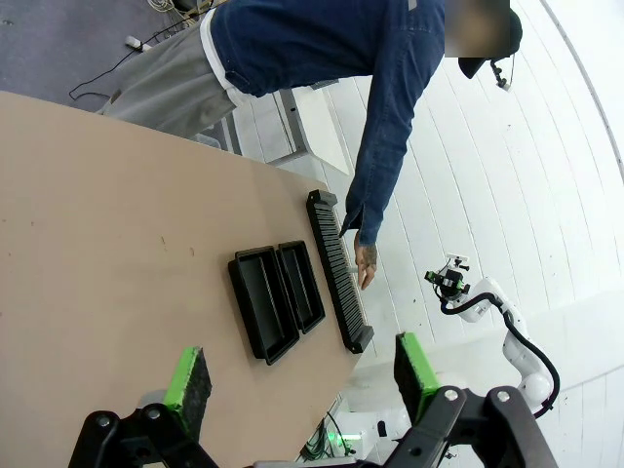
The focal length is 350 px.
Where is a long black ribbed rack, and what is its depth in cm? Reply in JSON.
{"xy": [356, 333], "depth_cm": 100.8}
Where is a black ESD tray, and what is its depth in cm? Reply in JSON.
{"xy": [254, 270], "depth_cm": 63.6}
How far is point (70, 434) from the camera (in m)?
0.23
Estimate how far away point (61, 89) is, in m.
1.17
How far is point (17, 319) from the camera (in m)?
0.22
